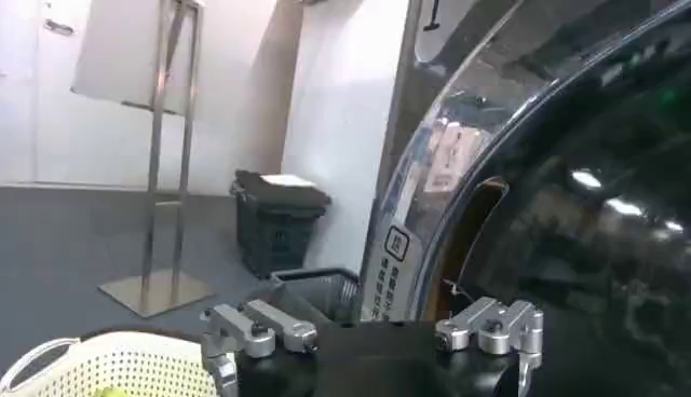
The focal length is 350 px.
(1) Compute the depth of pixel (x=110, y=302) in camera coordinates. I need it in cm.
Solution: 115.9 cm, roughly.
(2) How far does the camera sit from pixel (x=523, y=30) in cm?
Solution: It's about 18.5 cm away.
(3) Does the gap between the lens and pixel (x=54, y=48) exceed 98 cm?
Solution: Yes
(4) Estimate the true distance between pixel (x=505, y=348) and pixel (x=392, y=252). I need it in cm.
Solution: Estimated: 13.8 cm.
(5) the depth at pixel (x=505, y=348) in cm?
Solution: Looks like 12.3 cm.
